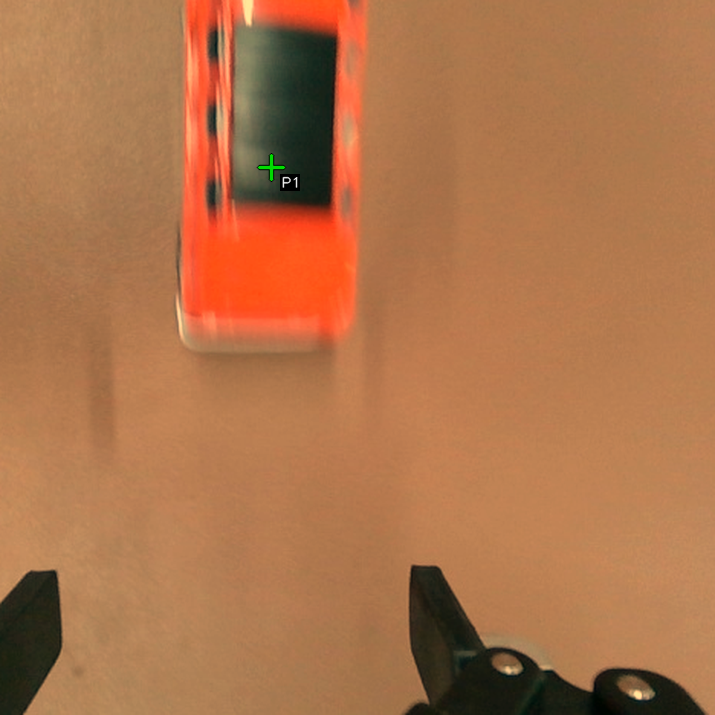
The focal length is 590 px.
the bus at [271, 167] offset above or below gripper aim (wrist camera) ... Up: 11.2 cm.
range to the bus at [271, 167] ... 15.6 cm.
